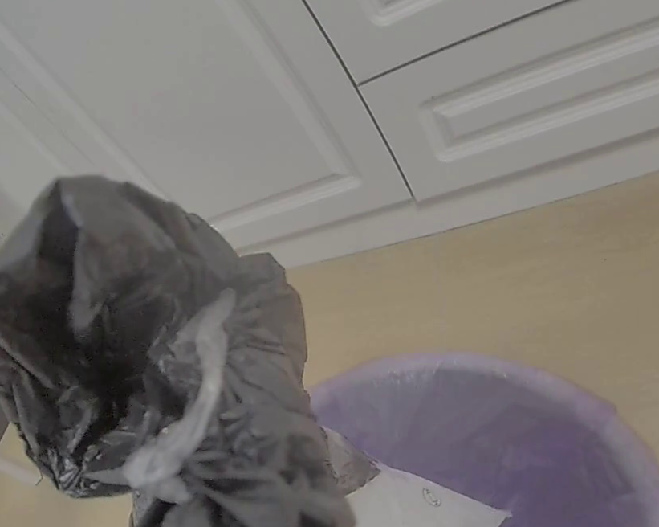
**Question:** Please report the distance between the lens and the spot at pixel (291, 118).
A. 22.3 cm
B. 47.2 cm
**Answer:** B

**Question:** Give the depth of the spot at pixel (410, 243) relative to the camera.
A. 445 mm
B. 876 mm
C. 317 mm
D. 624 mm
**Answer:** D

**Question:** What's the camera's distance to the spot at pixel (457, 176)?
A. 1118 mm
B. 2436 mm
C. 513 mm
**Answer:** C

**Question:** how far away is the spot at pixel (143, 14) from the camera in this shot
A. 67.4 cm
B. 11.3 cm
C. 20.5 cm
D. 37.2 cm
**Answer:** D

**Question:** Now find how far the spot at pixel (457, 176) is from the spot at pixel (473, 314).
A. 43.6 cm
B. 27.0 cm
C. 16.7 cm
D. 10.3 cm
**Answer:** C

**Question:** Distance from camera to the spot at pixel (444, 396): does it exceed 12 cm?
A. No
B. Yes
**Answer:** B

